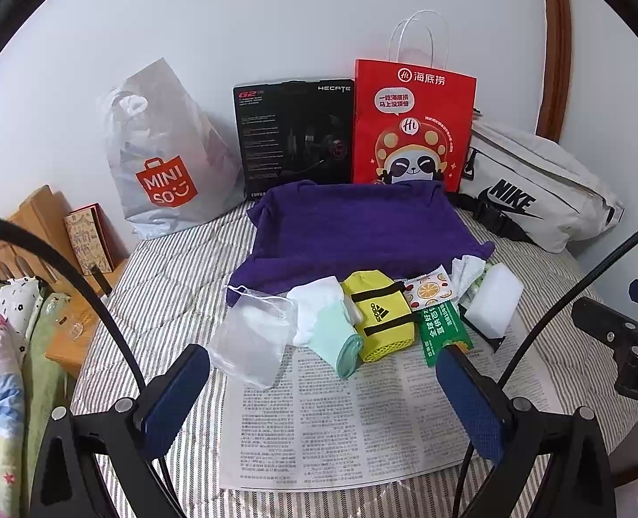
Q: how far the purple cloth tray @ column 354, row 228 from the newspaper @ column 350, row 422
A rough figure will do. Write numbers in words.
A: thirty-one centimetres
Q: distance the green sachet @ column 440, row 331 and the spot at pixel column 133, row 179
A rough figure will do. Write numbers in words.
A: fifty-one centimetres
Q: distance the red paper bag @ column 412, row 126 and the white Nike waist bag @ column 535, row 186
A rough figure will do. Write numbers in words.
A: twenty-six centimetres
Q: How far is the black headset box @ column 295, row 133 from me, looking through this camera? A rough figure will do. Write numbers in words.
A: forty-five centimetres
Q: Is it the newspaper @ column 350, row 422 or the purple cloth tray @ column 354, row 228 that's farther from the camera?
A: the purple cloth tray
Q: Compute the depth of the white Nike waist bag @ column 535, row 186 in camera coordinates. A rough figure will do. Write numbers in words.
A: thirty-seven centimetres
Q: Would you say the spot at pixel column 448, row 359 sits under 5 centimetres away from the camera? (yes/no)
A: no
